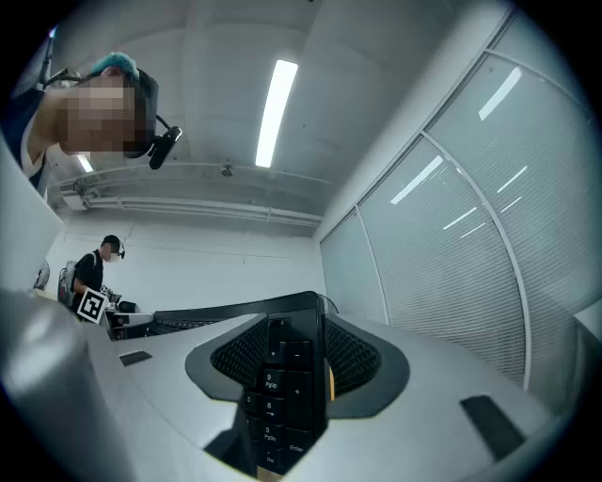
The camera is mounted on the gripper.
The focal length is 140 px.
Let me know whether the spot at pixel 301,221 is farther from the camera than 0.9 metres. yes
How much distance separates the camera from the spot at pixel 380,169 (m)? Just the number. 0.66
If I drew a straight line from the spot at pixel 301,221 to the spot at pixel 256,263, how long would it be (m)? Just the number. 0.67
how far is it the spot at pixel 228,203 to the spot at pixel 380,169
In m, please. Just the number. 1.57
